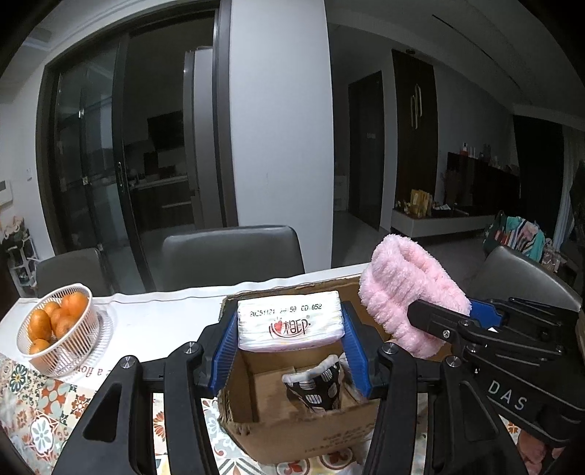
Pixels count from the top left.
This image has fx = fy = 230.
Prompt: From the camera's point of view, how much farther is pixel (348, 200) than pixel (177, 316)? Answer in a sentence.
Response: With pixel (177, 316) set to zero depth, pixel (348, 200) sits at 309 centimetres.

Prompt: nearer the camera? pixel (349, 345) or pixel (328, 125)
Answer in a sentence.
Response: Of pixel (349, 345) and pixel (328, 125), the lower depth value goes to pixel (349, 345).

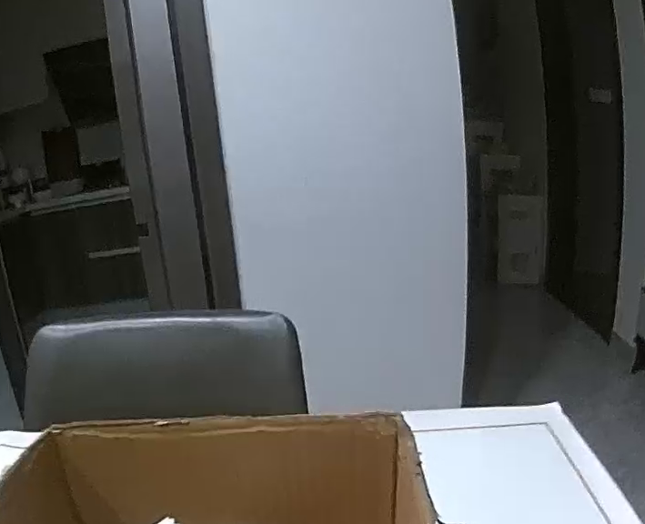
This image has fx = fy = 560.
Prompt: From the camera's point of view, how much farther is pixel (69, 147) than the cardboard box @ (220, 499)? Answer in a sentence.
Response: With the cardboard box @ (220, 499) set to zero depth, pixel (69, 147) sits at 315 centimetres.

Prompt: nearer the camera? pixel (332, 47) or pixel (571, 76)
Answer in a sentence.
Response: Of pixel (332, 47) and pixel (571, 76), the lower depth value goes to pixel (332, 47).

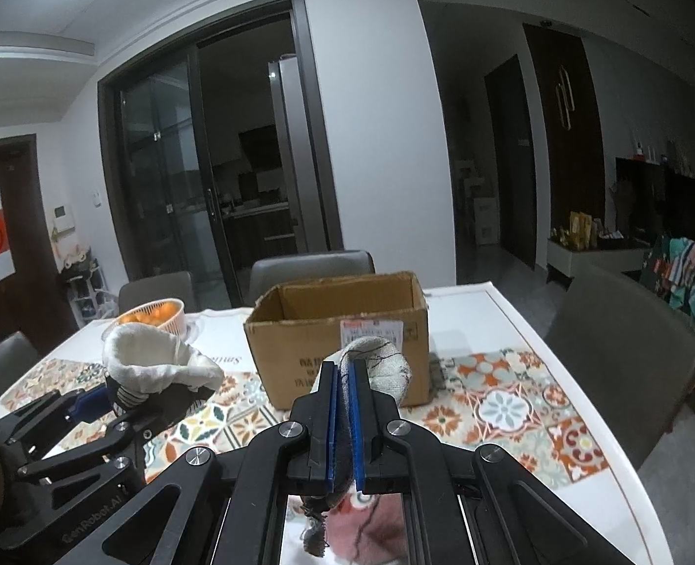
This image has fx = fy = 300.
Prompt: From the camera's point of view, how much farther is pixel (498, 141) than the open cardboard box @ (337, 339)? Answer in a sentence.
Response: With the open cardboard box @ (337, 339) set to zero depth, pixel (498, 141) sits at 254 centimetres.

Prompt: nearer the camera? pixel (265, 55) or the white table @ (505, 308)
Answer in a sentence.
Response: Of pixel (265, 55) and the white table @ (505, 308), the lower depth value goes to the white table @ (505, 308).

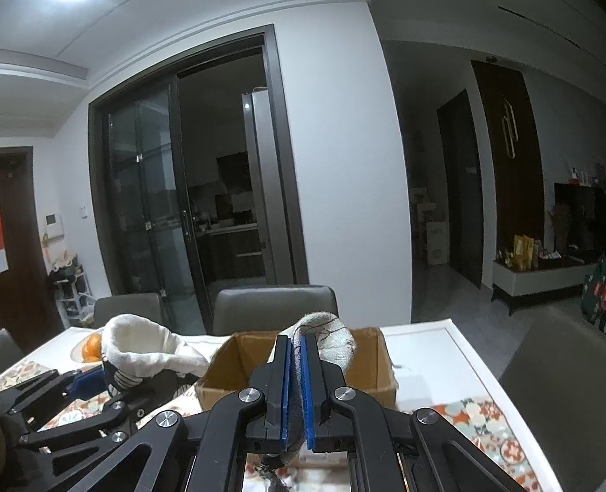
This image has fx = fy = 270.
Prompt: From the camera's point of view, how much farther is pixel (190, 165) than the brown cardboard box @ (371, 370)? Answer in a sentence.
Response: With the brown cardboard box @ (371, 370) set to zero depth, pixel (190, 165) sits at 317 centimetres.

Prompt: nearer the camera? pixel (409, 98) or pixel (115, 266)
Answer in a sentence.
Response: Of pixel (409, 98) and pixel (115, 266), the lower depth value goes to pixel (115, 266).

